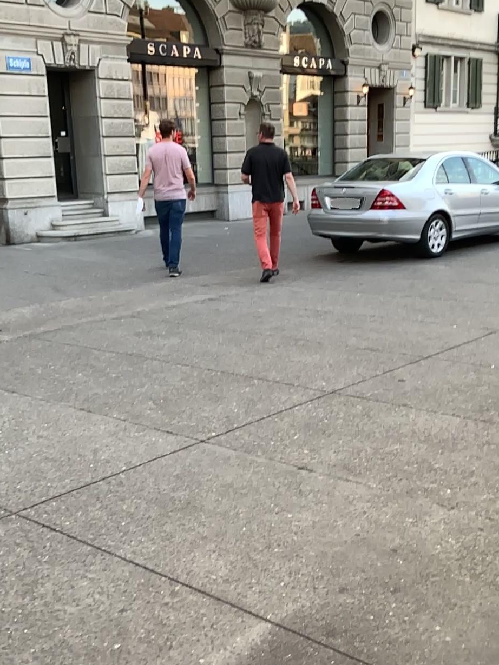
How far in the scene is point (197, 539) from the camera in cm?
332

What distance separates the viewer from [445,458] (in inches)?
159

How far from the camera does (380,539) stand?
3.24m

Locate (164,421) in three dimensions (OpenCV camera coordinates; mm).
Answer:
(-465, 495, 4761)

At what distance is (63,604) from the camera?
2.85m

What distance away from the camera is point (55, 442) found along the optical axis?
4.49 m

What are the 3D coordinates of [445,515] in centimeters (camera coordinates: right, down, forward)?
(78, 73, 342)

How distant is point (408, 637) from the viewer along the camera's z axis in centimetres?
258

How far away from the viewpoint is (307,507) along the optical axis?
358 centimetres

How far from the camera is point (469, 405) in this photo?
189 inches

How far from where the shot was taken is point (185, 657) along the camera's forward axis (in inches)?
99.5
